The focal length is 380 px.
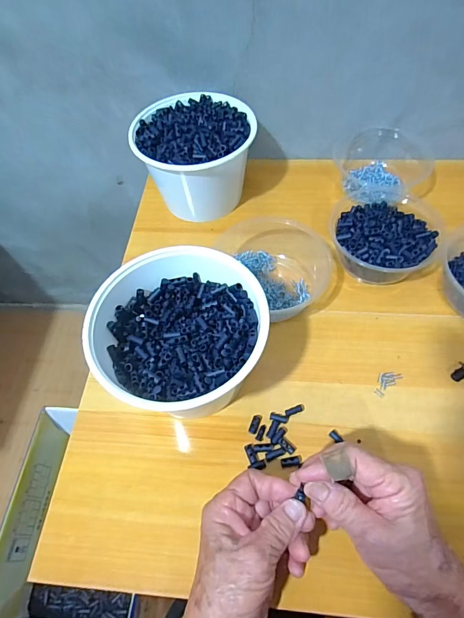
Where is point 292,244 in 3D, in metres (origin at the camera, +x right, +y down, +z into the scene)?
(0.086, -0.092, 0.535)

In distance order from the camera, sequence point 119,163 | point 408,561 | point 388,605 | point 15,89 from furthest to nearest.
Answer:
point 119,163 → point 15,89 → point 388,605 → point 408,561

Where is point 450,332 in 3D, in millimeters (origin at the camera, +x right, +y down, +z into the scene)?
(260, 28, 450)

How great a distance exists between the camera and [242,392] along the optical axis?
0.42 m

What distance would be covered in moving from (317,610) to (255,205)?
495mm

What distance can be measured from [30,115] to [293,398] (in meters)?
0.60

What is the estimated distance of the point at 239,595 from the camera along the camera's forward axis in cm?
26.6

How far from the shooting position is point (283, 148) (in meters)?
0.63

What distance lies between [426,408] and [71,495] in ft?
1.24

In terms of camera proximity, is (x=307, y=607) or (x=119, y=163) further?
(x=119, y=163)

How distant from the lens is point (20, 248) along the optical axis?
2.993 feet

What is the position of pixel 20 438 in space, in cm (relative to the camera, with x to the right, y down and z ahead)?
(-52.4, 32.0, 93.6)

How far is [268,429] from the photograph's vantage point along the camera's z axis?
0.40 meters

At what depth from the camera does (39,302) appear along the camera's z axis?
1107mm

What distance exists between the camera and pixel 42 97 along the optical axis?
0.58 metres

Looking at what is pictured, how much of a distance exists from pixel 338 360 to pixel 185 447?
0.20 metres

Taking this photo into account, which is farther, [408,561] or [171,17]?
[171,17]

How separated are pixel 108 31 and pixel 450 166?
0.53 meters

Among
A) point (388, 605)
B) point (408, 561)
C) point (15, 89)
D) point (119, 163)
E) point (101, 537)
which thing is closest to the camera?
point (408, 561)

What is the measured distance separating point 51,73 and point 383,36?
455 millimetres

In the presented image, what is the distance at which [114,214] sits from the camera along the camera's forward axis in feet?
2.56

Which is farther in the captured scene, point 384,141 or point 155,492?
point 384,141

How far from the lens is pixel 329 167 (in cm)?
61.4
